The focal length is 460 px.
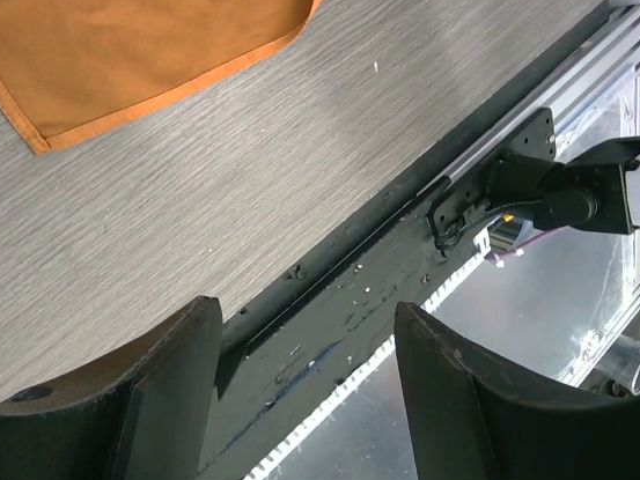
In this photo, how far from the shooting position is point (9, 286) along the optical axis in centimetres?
26.0

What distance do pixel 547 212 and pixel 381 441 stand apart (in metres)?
0.312

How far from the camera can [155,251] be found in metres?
0.305

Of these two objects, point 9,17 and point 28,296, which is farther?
point 28,296

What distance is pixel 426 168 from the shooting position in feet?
1.503

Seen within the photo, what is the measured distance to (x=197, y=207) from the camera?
0.313m

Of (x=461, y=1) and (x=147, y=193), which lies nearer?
(x=147, y=193)

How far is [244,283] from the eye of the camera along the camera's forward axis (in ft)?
1.159

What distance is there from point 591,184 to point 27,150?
0.405 m

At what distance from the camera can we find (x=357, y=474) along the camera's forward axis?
1.687 feet

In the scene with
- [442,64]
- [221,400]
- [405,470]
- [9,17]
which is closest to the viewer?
[9,17]

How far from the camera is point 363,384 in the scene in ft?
1.551

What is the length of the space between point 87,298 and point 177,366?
22.1 cm

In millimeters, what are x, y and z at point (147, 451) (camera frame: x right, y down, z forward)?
(-32, 39, 83)

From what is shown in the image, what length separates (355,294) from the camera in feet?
1.402

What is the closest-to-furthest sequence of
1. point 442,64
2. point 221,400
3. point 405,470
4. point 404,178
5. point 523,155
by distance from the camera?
1. point 221,400
2. point 442,64
3. point 404,178
4. point 523,155
5. point 405,470

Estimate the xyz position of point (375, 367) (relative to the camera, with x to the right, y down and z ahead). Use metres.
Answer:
(0.058, 0.134, 0.476)

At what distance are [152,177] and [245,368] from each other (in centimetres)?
17.8

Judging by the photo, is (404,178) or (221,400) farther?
(404,178)

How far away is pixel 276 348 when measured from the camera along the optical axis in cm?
39.3

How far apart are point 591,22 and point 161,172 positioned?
543 mm

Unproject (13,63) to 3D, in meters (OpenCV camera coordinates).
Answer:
(-0.157, -0.091, 0.230)

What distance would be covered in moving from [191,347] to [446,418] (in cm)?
6.2
